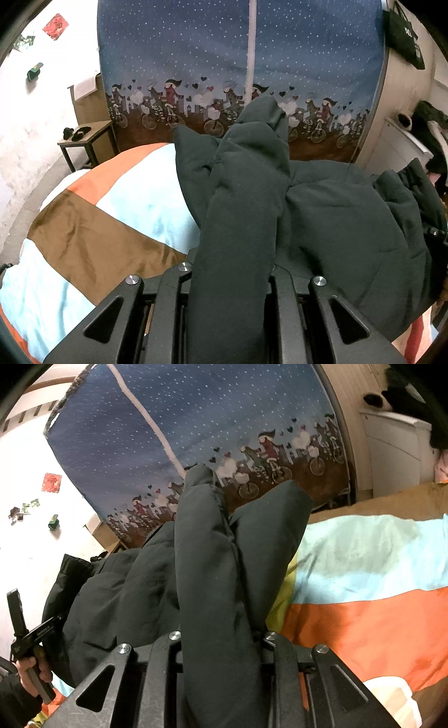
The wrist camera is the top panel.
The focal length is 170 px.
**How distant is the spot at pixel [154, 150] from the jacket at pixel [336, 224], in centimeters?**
About 36.0cm

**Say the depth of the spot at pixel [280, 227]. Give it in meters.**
About 0.134m

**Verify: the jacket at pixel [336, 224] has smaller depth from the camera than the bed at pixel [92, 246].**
Yes

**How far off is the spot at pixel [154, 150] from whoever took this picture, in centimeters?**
About 35.2cm

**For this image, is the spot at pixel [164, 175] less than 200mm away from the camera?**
No

